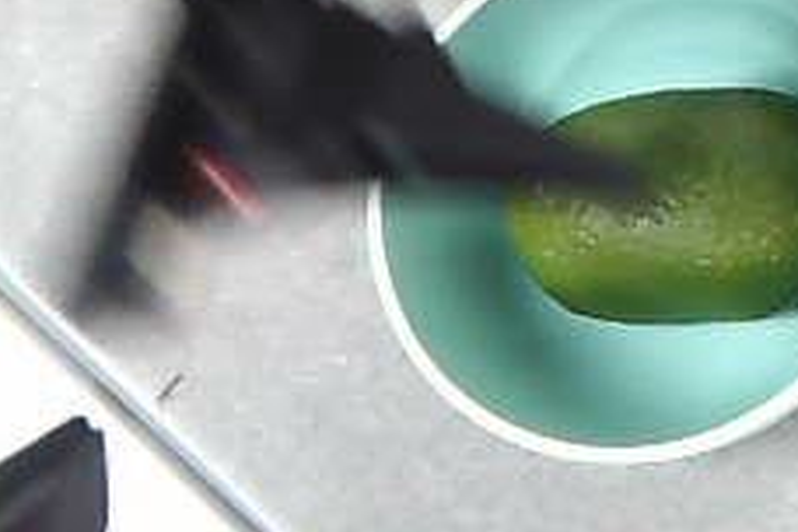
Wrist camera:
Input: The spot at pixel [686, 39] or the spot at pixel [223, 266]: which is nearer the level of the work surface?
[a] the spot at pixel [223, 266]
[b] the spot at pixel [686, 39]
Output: a
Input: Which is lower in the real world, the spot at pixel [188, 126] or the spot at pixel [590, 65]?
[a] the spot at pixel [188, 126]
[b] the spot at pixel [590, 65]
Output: b
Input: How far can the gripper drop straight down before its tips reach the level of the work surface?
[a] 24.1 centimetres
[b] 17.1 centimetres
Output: a
